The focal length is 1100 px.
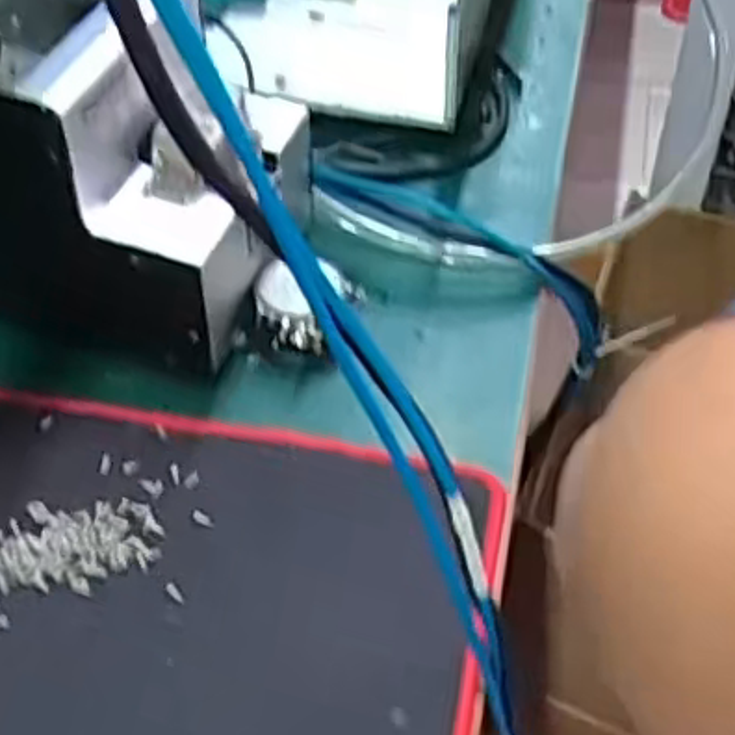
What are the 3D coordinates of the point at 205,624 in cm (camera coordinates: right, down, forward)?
(-6.3, 10.0, 43.1)

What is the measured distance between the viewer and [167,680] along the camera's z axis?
42.6 cm

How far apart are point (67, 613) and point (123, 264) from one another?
14.5 cm

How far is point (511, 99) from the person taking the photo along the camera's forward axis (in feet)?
2.152

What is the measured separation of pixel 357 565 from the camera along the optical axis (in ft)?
1.428

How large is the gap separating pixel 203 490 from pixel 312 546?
0.192 ft

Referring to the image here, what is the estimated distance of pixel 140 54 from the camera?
0.863ft

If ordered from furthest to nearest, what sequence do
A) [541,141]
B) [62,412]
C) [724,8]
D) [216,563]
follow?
[724,8]
[541,141]
[62,412]
[216,563]

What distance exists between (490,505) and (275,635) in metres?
0.110

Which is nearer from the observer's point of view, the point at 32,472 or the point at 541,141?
the point at 32,472

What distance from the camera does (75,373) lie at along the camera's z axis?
52.9 centimetres

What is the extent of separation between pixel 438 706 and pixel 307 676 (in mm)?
51

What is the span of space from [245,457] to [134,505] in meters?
0.051

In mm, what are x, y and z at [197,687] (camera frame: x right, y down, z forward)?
(-65, 122, 426)

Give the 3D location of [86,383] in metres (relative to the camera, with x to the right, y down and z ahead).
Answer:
(-0.137, 0.008, 0.531)

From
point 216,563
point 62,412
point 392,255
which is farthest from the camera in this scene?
point 392,255

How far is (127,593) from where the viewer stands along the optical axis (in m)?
0.439

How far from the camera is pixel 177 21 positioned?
25.5 centimetres

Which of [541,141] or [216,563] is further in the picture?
[541,141]

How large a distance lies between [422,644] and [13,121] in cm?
25.9

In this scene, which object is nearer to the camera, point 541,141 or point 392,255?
point 392,255

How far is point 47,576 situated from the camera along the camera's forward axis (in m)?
0.440

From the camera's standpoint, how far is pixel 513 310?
548 mm
